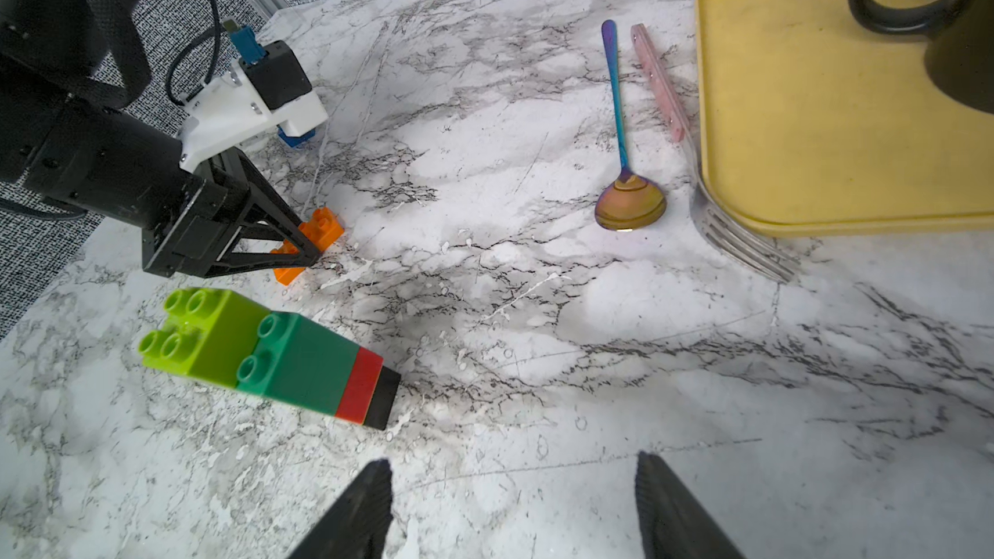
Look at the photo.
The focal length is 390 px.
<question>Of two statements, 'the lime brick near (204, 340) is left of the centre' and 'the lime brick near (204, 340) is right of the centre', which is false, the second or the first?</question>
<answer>the second</answer>
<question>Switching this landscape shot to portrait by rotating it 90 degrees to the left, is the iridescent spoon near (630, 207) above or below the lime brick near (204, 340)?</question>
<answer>above</answer>
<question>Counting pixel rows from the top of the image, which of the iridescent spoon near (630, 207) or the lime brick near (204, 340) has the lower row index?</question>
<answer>the iridescent spoon</answer>
